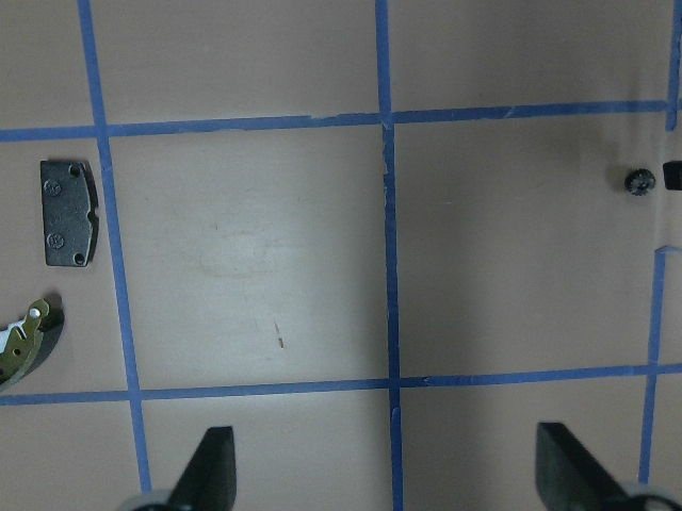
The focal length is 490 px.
Would you say point (389, 202) lies more than 30 cm from where the camera is? Reply YES or NO. Answer: YES
Tell me how far it is between point (263, 450) and point (409, 423). Answer in centimetres. Answer: 14.1
Point (13, 36) is how far from point (610, 279) (centimetres)? Answer: 54.8
Say the depth of point (263, 450). Answer in centimetres. Answer: 47.1
